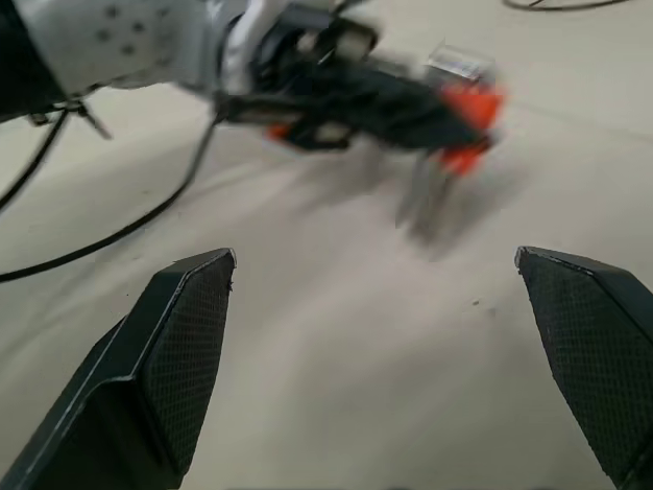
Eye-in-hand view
range to point column 119, row 65: 0.207 meters
extra camera distance point column 369, row 255 compared to point column 558, row 257: 0.123 meters
point column 164, row 43 to point column 558, row 257 dist: 0.207 meters
point column 164, row 43 or point column 459, row 309 farther away: Point column 164, row 43
point column 27, row 29 depth (from camera): 0.183 meters
